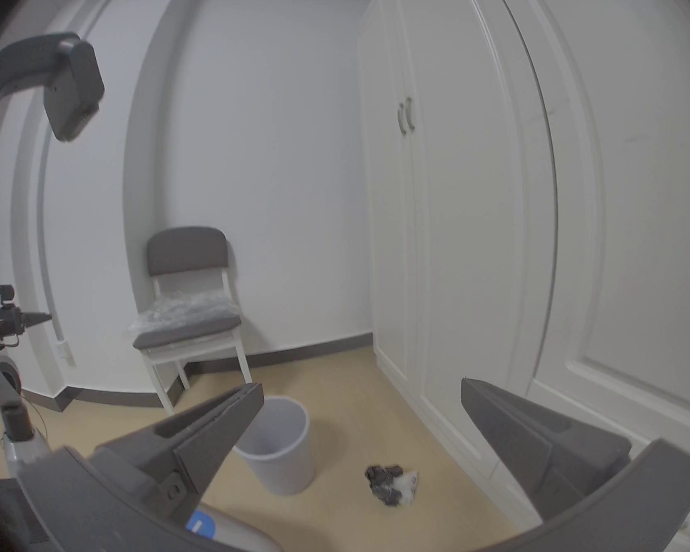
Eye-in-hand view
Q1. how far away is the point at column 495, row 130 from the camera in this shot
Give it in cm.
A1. 29.8cm.

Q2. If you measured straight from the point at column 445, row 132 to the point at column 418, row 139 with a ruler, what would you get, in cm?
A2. 11.1cm.

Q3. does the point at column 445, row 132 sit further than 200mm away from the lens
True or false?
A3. True.

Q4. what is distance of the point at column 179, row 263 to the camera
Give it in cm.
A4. 85.7cm.

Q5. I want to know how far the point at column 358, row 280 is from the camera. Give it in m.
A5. 1.244m.

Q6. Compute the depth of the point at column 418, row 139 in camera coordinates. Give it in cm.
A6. 52.3cm.

